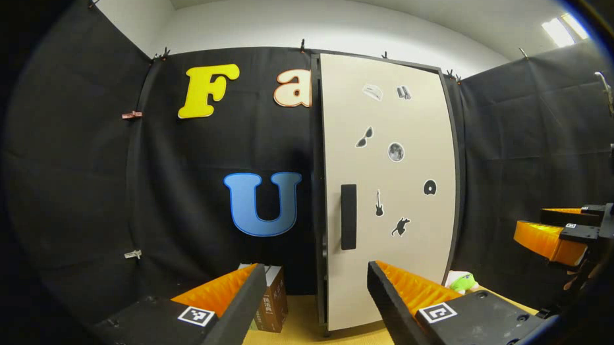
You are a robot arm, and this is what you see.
Query: closest to cam between the surface at (x=134, y=187) and the surface at (x=288, y=20)? Answer in a sentence.
Result: The surface at (x=134, y=187) is closer to the camera.
Query: Quick one: depth of the surface at (x=303, y=292)? Roughly is fine. Tell me briefly.
Result: Around 867 mm.
Query: What distance separates the surface at (x=170, y=263) from the camera? Roughly is fine. Tell me briefly.
Result: Roughly 737 mm from the viewpoint.
